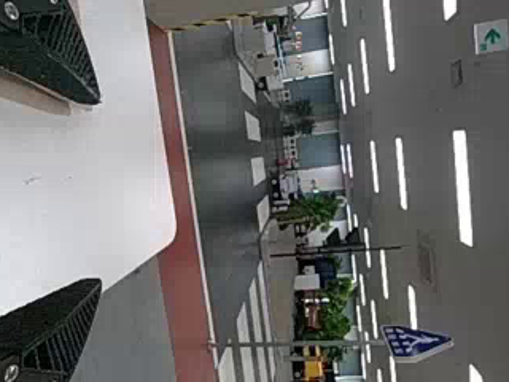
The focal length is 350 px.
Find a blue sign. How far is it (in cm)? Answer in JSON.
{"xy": [414, 346], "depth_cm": 268.2}
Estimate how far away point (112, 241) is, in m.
0.423
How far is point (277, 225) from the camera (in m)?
8.813
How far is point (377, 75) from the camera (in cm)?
725.3
